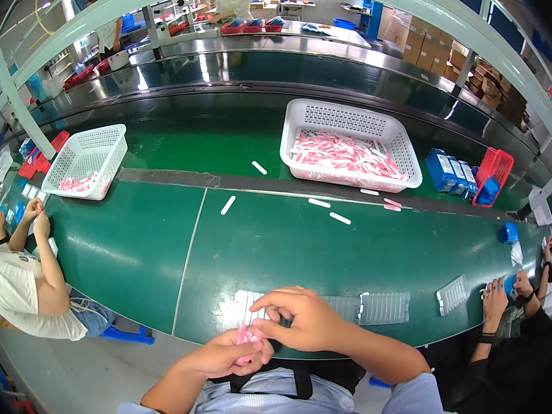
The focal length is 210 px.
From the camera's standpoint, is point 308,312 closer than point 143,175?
Yes

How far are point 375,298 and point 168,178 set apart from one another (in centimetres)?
56.0

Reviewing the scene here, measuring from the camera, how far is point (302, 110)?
0.58m

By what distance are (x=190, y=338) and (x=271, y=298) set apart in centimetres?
21.5

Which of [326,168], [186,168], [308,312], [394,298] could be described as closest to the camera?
[308,312]

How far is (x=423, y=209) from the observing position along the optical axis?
1.576 ft

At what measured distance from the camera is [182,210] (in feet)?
1.50

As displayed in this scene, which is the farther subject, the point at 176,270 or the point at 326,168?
the point at 326,168

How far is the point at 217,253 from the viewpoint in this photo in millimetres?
415

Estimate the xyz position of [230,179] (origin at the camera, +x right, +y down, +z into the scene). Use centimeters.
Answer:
(-11.0, -6.7, 50.2)

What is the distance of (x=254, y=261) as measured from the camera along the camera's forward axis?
1.352ft

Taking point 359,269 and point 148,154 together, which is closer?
point 359,269

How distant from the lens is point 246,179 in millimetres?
504

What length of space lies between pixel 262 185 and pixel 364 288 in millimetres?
323

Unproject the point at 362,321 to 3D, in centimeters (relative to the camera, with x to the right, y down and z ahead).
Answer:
(17.1, 22.4, 34.6)

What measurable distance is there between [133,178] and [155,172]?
0.08 metres

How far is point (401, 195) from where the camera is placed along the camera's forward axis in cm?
50.5

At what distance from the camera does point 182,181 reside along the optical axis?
1.635 feet

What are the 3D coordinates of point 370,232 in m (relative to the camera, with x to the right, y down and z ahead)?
(0.215, 0.058, 0.446)

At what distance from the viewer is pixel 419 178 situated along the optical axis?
43.4cm

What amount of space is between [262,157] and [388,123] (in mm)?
407

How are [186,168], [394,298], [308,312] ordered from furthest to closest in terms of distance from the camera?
1. [186,168]
2. [394,298]
3. [308,312]

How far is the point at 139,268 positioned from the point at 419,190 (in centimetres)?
78.6
